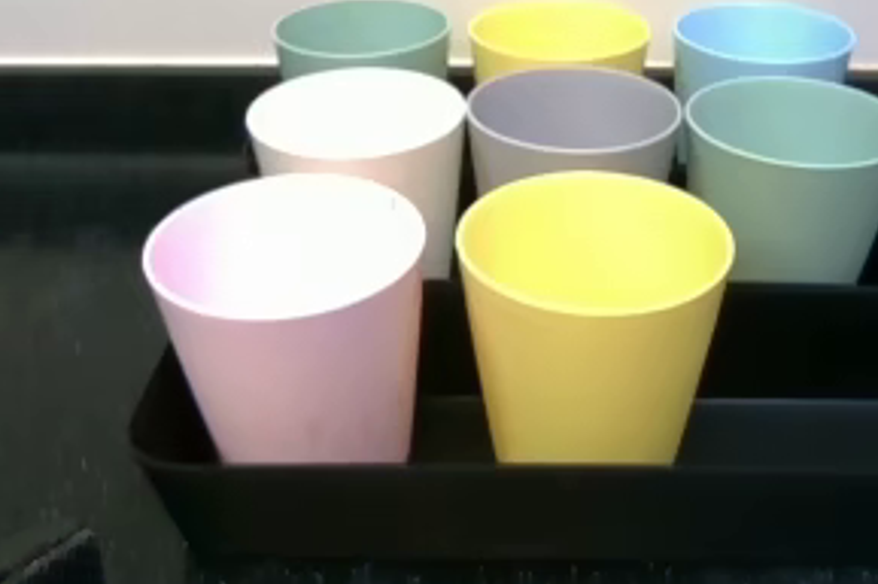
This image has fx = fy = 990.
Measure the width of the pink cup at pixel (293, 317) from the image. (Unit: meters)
Around 0.066 meters across.

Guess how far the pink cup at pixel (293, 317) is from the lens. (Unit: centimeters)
Approximately 23.8 centimeters.

